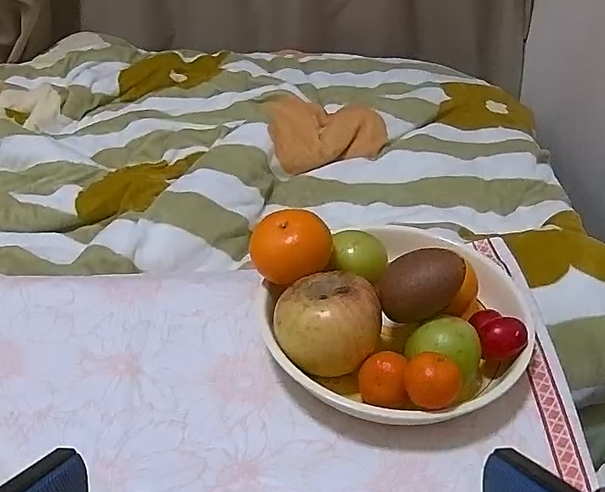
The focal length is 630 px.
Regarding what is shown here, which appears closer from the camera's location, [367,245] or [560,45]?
[367,245]

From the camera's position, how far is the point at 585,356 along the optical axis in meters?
0.62

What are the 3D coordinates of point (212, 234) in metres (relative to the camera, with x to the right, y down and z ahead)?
(-0.118, -0.016, 0.832)

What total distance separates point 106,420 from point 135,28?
1319 millimetres

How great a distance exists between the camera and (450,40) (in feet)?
5.14

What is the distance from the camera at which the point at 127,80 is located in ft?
4.11

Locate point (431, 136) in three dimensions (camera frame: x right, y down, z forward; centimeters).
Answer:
(22.7, -19.4, 109.6)

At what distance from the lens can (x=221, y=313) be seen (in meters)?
0.49

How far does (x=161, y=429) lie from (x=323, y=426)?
107 mm

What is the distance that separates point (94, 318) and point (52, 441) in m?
0.12

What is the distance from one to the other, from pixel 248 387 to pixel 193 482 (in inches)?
3.29

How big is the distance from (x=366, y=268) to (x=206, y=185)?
0.47m

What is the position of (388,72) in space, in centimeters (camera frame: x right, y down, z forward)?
(18.6, -37.6, 133.8)

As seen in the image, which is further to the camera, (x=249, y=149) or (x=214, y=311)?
(x=249, y=149)

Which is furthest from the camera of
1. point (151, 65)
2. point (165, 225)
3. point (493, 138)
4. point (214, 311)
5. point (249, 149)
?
point (151, 65)

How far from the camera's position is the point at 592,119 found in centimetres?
114.2

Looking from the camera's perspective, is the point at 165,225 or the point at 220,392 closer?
the point at 220,392

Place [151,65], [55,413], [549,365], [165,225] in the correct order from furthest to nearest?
[151,65], [165,225], [549,365], [55,413]

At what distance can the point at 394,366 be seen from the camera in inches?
15.54

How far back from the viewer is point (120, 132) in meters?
1.10

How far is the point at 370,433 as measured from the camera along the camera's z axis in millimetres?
400

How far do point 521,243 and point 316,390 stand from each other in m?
0.43

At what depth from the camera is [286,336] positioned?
40.4cm
